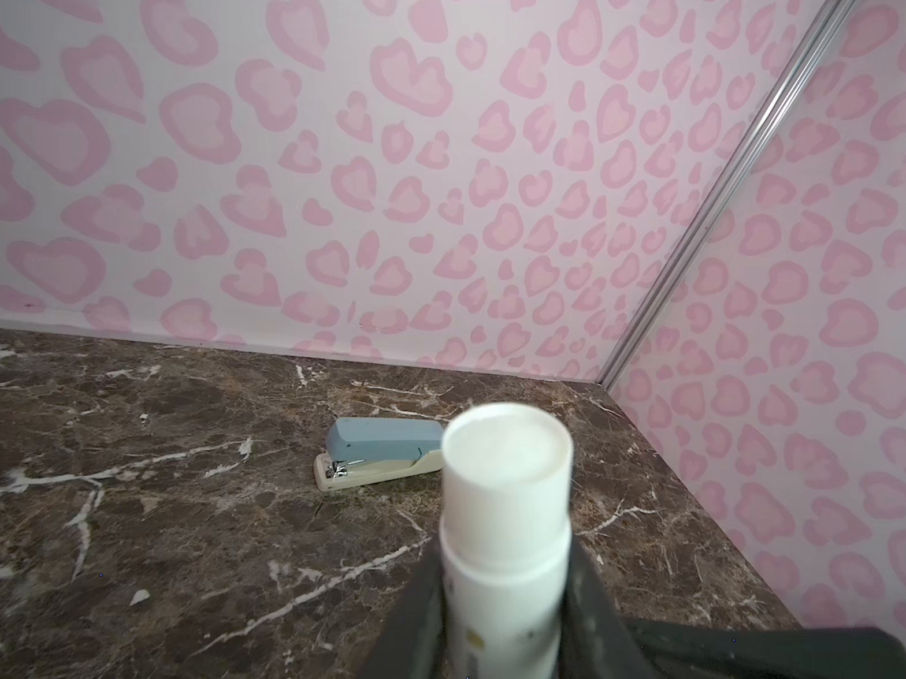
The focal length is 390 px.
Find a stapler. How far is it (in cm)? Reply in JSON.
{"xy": [382, 451], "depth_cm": 41.7}
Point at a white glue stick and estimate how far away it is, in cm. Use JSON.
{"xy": [505, 513], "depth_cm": 6.2}
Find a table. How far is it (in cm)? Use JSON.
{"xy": [141, 496], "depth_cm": 33.1}
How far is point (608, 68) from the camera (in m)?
0.563
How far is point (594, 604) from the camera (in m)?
0.069
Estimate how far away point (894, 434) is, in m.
0.541
